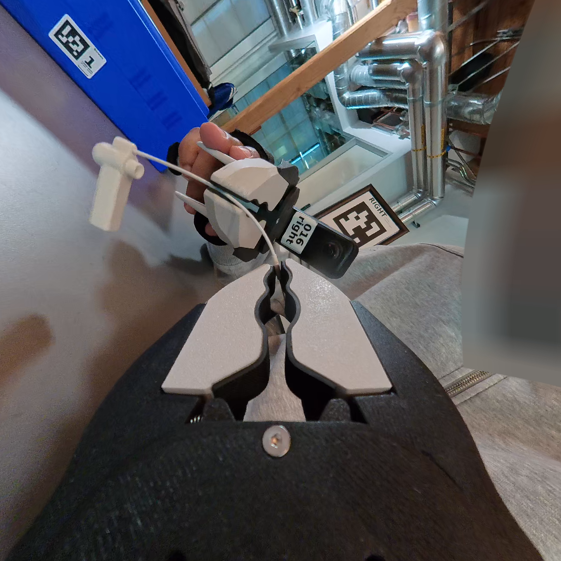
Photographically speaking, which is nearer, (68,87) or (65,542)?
(65,542)

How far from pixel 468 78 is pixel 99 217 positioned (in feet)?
11.668

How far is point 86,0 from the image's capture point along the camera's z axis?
0.225 metres

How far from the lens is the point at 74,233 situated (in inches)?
6.23

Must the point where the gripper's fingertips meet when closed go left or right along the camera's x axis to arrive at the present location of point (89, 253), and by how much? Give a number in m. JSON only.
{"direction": "left", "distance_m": 0.128}

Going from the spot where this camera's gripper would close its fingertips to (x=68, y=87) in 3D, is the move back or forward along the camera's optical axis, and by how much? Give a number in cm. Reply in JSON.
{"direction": "forward", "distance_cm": 10.4}

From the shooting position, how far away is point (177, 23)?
1.127 meters

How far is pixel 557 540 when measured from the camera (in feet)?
0.474

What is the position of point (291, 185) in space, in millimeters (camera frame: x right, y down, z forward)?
(10, -82, 204)

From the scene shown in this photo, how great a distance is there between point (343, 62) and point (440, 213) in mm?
2012

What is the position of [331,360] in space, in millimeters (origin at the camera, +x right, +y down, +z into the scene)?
(15, 24, 72)

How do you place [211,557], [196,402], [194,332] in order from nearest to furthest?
1. [211,557]
2. [196,402]
3. [194,332]

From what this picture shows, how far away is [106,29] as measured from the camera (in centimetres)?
24.0

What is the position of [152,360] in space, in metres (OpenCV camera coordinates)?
(-0.039, 0.024, 0.072)

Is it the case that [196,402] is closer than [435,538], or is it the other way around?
[435,538]

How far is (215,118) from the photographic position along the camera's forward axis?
137.28 inches

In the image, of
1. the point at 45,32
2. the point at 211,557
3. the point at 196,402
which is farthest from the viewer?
the point at 45,32

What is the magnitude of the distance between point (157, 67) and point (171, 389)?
0.354 metres

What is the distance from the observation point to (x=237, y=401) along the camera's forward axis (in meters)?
0.071

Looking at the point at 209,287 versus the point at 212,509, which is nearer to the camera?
the point at 212,509

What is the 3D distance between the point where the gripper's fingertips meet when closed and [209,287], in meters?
0.170

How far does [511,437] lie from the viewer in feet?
0.650

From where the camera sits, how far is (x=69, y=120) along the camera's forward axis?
0.220 m

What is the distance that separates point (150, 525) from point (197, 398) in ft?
0.082

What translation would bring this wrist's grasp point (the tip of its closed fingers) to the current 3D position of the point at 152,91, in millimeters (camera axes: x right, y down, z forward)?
(-150, -215, 135)

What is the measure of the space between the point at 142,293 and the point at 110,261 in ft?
0.104

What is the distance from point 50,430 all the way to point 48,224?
0.118 m
